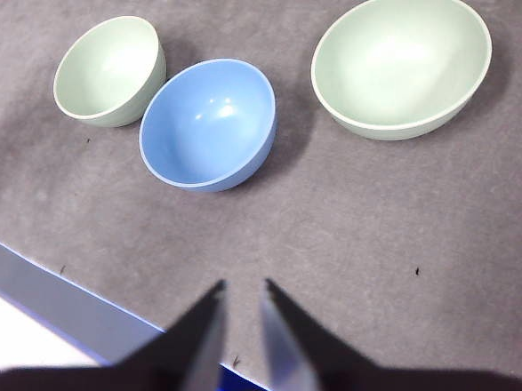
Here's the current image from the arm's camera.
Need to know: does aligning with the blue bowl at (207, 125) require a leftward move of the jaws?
yes
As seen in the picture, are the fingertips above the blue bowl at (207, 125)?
no
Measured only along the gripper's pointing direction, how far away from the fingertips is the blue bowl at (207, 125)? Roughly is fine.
roughly 318 millimeters
